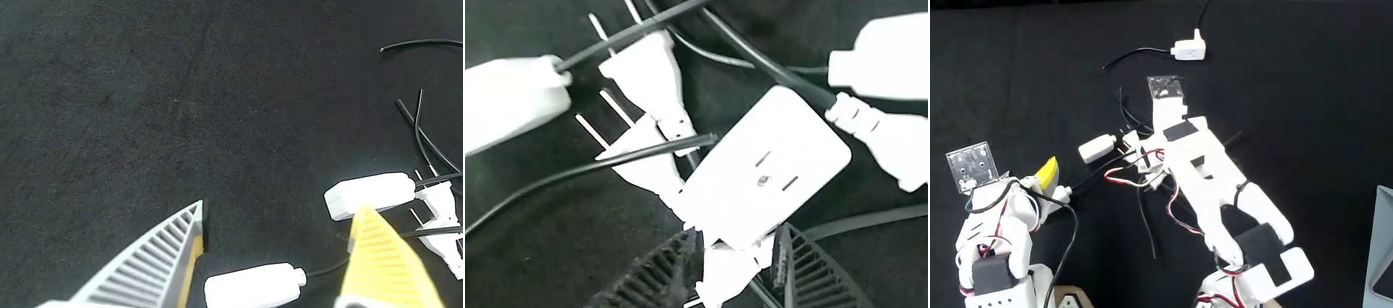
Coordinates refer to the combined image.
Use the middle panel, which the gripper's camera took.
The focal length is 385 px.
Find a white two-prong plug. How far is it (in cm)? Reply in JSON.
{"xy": [720, 283], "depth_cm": 13.0}
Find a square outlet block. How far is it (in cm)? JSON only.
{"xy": [763, 173], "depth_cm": 11.3}
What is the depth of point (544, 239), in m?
0.15
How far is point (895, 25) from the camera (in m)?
0.10
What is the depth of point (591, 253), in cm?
15.3
